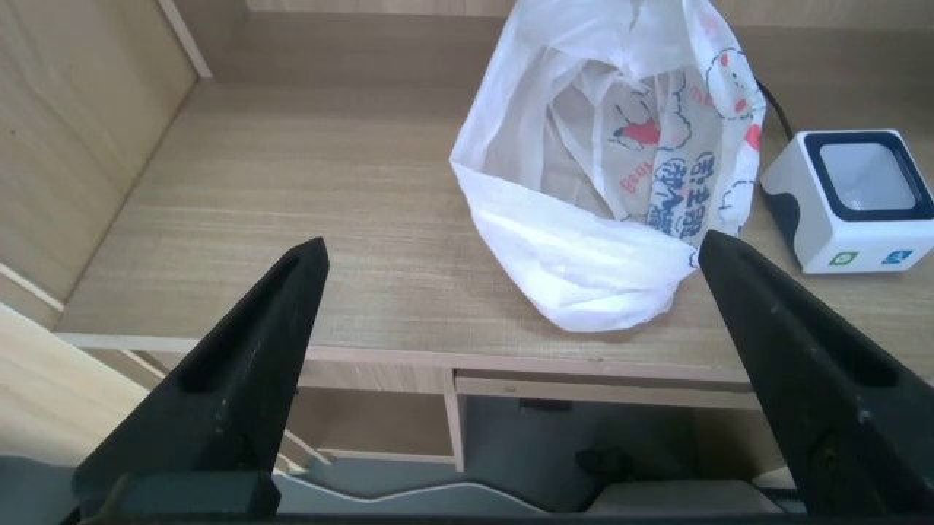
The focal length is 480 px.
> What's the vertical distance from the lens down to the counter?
35.0 centimeters
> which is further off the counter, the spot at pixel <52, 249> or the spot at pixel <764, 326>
The spot at pixel <764, 326>
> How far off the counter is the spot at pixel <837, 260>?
2.2 centimeters
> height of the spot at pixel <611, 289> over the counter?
4.5 centimeters
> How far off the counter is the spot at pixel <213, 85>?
0.0 centimeters
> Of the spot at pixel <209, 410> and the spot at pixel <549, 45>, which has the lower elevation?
The spot at pixel <549, 45>
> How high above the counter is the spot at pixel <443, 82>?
0.0 centimeters
